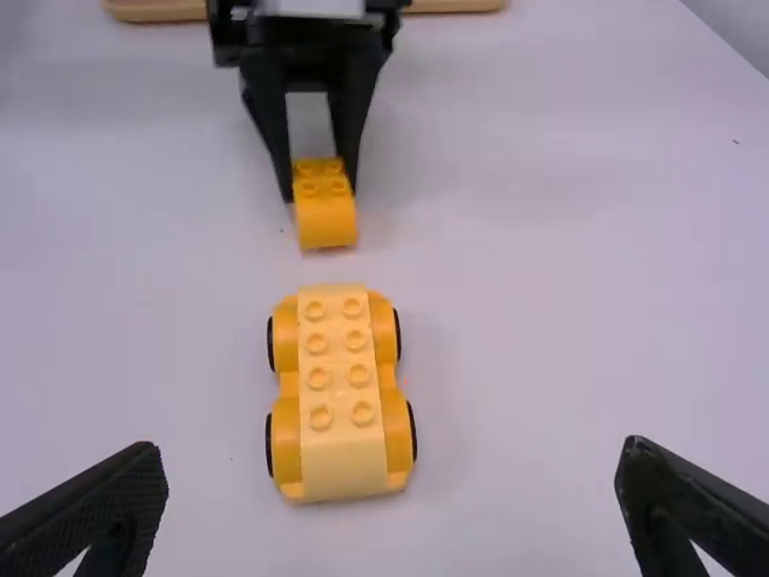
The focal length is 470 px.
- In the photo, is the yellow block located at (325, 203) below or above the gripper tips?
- above
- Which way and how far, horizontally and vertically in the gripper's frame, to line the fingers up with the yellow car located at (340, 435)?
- 18 mm left and 52 mm down
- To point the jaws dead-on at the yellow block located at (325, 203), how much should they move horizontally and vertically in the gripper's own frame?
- 35 mm left and 5 mm up
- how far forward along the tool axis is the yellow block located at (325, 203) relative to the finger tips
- 182 mm
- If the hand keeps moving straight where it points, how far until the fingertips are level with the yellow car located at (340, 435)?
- 66 mm
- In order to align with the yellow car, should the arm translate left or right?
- left
